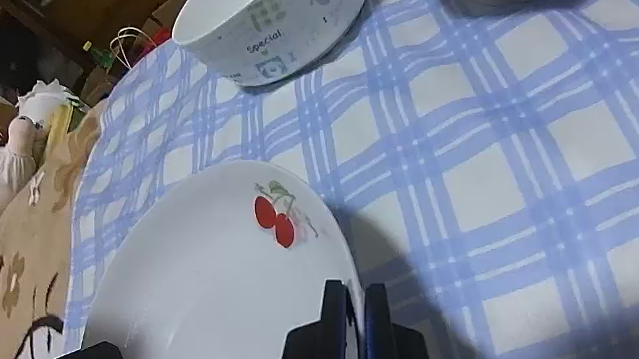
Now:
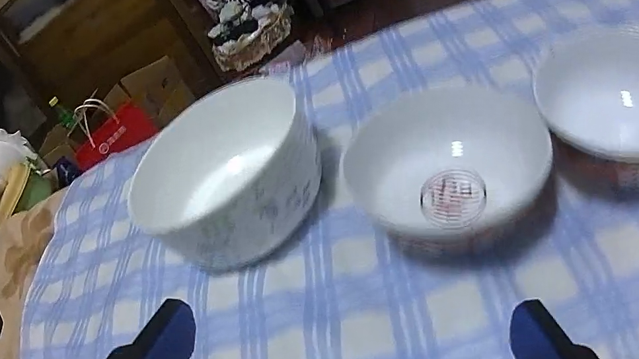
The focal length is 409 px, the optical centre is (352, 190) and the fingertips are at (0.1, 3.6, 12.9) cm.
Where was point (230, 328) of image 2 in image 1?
[290, 130]
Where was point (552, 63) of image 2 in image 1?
out of view
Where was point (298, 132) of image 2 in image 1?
out of view
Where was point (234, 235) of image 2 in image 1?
[285, 23]
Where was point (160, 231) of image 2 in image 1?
[207, 42]
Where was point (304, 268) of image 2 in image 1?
[363, 54]
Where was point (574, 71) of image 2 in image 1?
out of view
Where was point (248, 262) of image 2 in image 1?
[302, 68]
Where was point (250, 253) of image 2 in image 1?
[303, 52]
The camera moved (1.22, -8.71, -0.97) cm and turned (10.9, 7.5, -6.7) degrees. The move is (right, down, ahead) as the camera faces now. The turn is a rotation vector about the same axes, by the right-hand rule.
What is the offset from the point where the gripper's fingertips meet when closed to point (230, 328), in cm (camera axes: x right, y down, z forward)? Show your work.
In image 1: (290, 130)
Lens distortion: too large to triangulate
Depth ≈ 24.6 cm
Right of the camera ≈ -7.9 cm
Down from the camera ≈ 9.0 cm
Offset = (right, down, depth) − fingertips = (-7.9, 9.0, 24.6) − (0.1, 3.6, 12.9) = (-8.0, 5.4, 11.7) cm
Between the fingers? no
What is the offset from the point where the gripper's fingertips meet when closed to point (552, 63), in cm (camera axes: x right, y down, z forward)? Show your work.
In image 1: out of view, so can't triangulate
Depth ≈ 22.3 cm
Right of the camera ≈ 12.4 cm
Down from the camera ≈ -7.9 cm
Offset = (right, down, depth) − fingertips = (12.4, -7.9, 22.3) − (0.1, 3.6, 12.9) = (12.3, -11.5, 9.4) cm
Between the fingers? no
